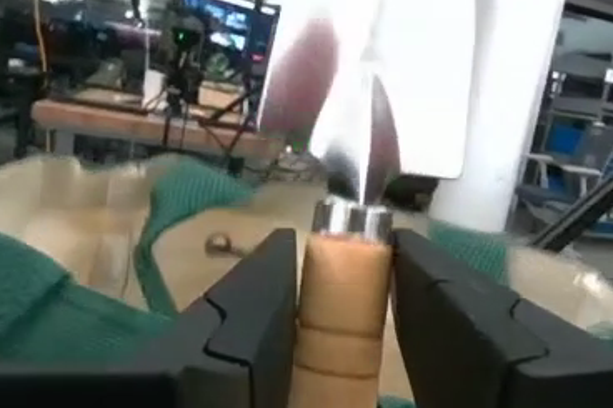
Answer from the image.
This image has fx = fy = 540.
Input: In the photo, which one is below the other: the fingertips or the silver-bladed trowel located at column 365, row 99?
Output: The fingertips
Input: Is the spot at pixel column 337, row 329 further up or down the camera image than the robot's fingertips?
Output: Down
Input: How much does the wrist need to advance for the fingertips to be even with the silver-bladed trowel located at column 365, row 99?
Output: Around 0.2 in
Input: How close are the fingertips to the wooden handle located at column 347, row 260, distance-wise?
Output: Around 0.5 in
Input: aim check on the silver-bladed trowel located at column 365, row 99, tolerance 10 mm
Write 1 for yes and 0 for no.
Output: 0
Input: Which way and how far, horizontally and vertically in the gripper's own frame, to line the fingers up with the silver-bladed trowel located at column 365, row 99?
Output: 0.1 in right, 1.2 in up
